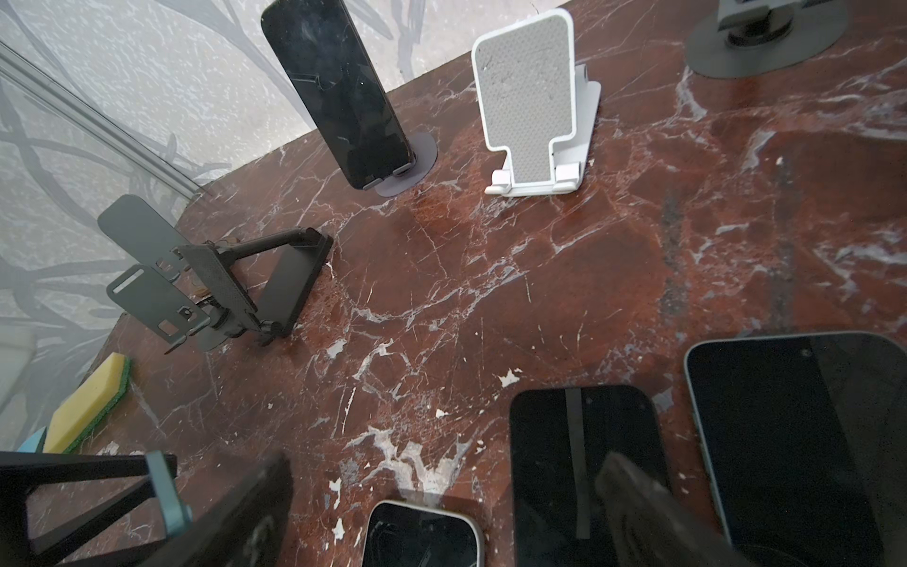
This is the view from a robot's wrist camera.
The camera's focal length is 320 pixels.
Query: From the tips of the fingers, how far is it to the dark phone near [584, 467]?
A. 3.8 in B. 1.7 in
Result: A
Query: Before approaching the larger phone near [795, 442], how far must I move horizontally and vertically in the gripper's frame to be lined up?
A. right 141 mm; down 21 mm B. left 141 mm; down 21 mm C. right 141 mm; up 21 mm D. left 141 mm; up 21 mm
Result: A
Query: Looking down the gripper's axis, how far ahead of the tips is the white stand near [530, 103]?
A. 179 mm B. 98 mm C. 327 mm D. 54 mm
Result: A
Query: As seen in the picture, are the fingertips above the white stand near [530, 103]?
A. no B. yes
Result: A
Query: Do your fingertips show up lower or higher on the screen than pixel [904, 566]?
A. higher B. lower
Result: A
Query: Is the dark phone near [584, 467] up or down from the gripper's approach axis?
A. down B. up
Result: A
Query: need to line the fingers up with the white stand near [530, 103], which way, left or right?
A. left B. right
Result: B
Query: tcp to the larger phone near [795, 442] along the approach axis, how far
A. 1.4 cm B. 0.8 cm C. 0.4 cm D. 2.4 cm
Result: D
